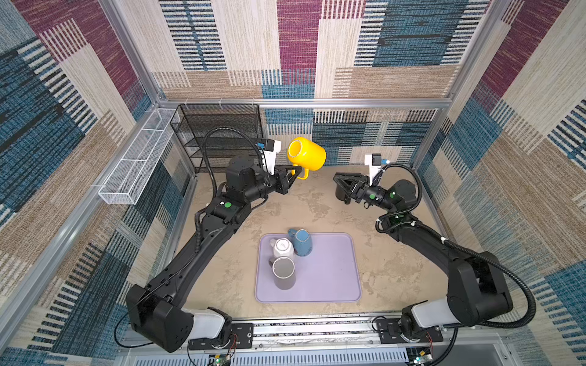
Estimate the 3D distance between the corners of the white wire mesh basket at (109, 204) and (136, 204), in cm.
7.5
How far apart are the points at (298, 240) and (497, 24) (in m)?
0.972
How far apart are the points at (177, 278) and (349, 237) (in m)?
0.695
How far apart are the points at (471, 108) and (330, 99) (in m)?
0.526
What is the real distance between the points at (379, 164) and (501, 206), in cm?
44.9
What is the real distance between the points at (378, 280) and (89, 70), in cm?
113.2
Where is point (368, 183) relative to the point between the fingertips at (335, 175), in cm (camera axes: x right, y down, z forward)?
8.9, 2.4, -4.9
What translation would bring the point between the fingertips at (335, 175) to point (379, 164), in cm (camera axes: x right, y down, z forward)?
11.8, -2.9, -5.9
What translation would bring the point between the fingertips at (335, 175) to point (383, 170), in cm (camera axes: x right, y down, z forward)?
13.1, -1.2, -5.5
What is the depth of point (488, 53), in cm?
79.1
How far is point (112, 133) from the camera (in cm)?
73.0
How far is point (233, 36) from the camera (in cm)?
78.1
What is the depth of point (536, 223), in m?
0.639
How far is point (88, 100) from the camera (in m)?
0.641
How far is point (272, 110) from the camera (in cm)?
101.6
